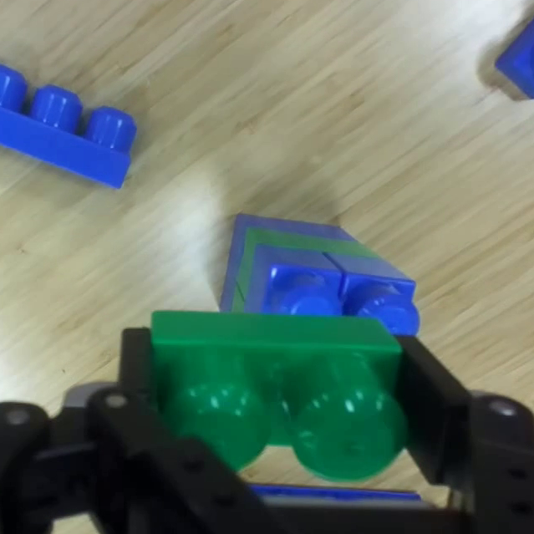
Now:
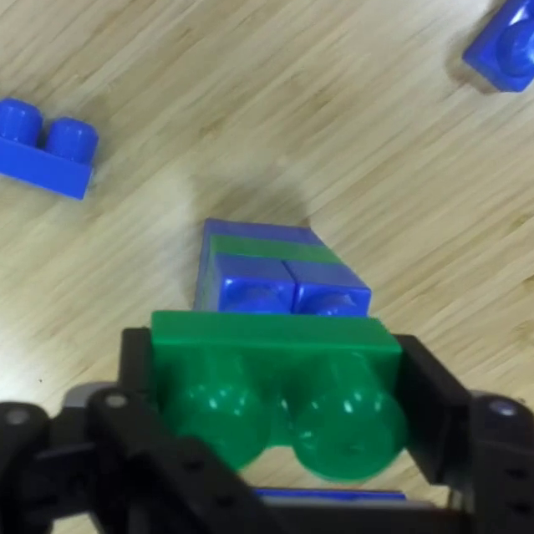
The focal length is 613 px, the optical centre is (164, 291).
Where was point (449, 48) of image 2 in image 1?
[482, 54]
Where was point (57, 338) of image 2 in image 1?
[82, 329]
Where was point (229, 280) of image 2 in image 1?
[275, 268]
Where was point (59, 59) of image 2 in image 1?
[101, 50]
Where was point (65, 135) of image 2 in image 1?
[105, 124]
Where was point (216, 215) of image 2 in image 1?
[248, 210]
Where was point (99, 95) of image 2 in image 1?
[138, 86]
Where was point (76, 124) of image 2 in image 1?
[116, 113]
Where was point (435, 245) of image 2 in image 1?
[460, 247]
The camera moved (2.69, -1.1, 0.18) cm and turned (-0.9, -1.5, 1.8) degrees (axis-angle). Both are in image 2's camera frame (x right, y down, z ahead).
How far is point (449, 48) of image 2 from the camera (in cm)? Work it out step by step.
In image 1: (482, 54)
Lens distortion: small
Corrected for the turn = (482, 54) rotated by (0.9, 1.5, -1.8) degrees = (497, 29)
Disparity in x = 497 - 449 = 48 px
Pixels from centre = 497 - 164 = 333 px
Depth = (focal length * move right - pixels from centre * move ahead) / disparity = (613 * 2.69 - 333 * 0.18) / 48 = (1648.97 - 59.94) / 48 = 1589.03 / 48 = 33.1 cm
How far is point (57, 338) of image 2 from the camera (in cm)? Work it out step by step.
In image 1: (82, 329)
Lens distortion: small
Corrected for the turn = (82, 329) rotated by (0.9, 1.5, -1.8) degrees = (99, 322)
Disparity in x = 99 - 57 = 42 px
Pixels from centre = 99 - 164 = -65 px
Depth = (focal length * move right - pixels from centre * move ahead) / disparity = (613 * 2.69 - (-65) * 0.18) / 42 = (1648.97 - (-11.7)) / 42 = 1660.67 / 42 = 39.5 cm
